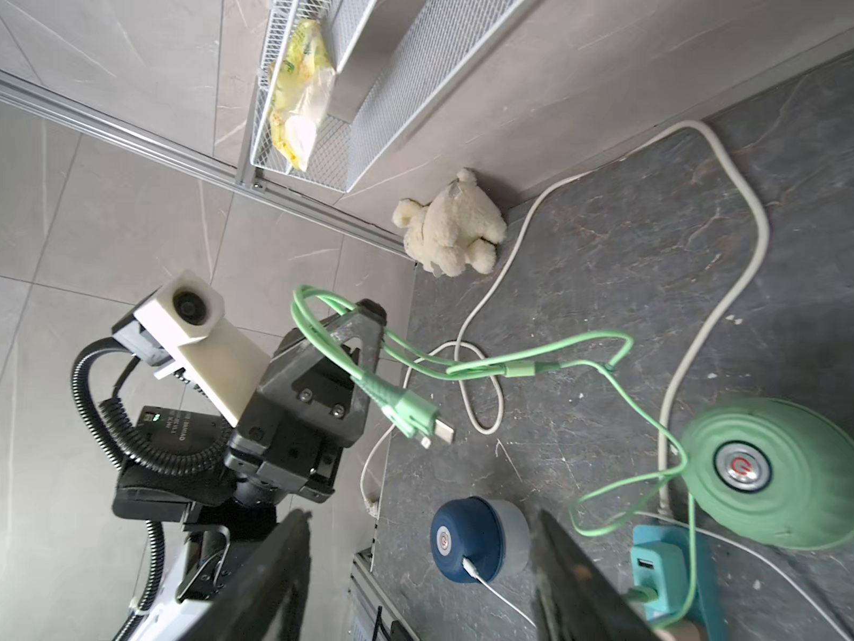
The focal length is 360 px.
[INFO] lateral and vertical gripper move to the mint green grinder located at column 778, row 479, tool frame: right 20.3 centimeters, then down 8.0 centimeters
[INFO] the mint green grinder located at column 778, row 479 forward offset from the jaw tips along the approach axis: 8.5 centimeters
